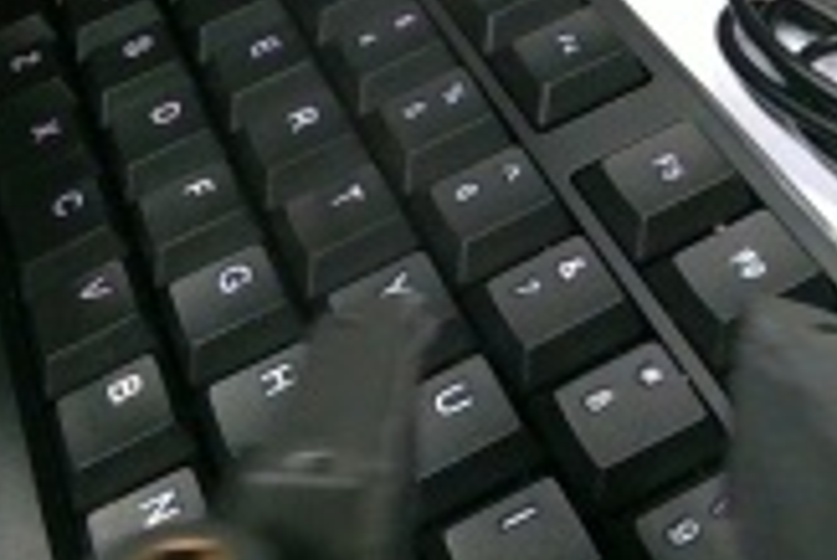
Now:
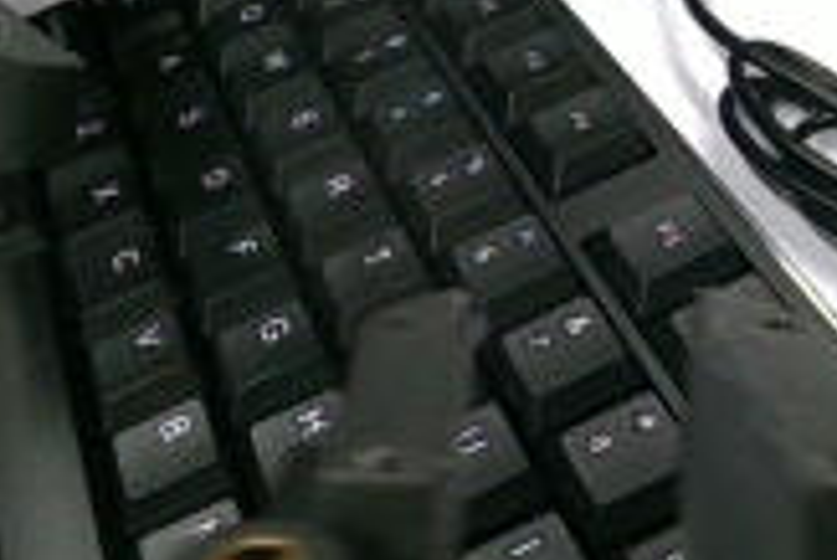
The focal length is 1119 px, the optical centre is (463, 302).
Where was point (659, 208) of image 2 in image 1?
[658, 138]
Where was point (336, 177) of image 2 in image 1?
[300, 109]
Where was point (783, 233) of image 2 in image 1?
[789, 162]
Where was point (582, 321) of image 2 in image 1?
[576, 264]
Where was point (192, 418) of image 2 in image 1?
[144, 378]
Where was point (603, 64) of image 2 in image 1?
out of view
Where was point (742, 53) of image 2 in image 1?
out of view
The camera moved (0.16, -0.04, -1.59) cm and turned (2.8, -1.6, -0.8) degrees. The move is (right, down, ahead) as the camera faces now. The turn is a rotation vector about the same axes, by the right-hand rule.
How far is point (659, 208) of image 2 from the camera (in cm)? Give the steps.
Same point in image 1: (658, 138)
Lens distortion: small
Corrected for the turn = (658, 138) rotated by (-2.8, 1.6, 0.8) degrees = (691, 196)
Shift in x = 691 - 659 = 32 px
Pixels from centre = 691 - 463 = 228 px
Depth = (focal length · move right - pixels from centre · move ahead) / shift = (1119 · 0.16 - 228 · (-1.59)) / 32 = (179.04 - (-362.52)) / 32 = 541.56 / 32 = 16.9 cm
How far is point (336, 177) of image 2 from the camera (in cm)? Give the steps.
Same point in image 1: (300, 109)
Lens distortion: small
Corrected for the turn = (300, 109) rotated by (-2.8, 1.6, 0.8) degrees = (335, 163)
Shift in y = 163 - 177 = -14 px
Pixels from centre = 163 - 302 = -139 px
Depth = (focal length · move down - pixels from centre · move ahead) / shift = (1119 · (-0.04) - (-139) · (-1.59)) / (-14) = (-44.76 - 221.01) / (-14) = -265.77 / (-14) = 19.0 cm
